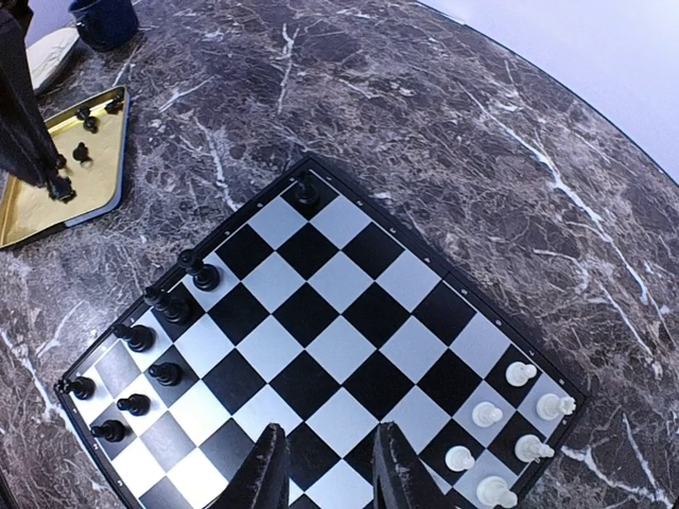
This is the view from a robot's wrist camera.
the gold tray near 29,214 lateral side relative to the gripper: Left
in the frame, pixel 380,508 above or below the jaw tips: Below
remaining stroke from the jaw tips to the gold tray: 8.7 in
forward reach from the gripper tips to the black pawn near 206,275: 5.6 in
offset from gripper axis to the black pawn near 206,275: 3.3 in left / 1.0 in down
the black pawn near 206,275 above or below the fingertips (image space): Above
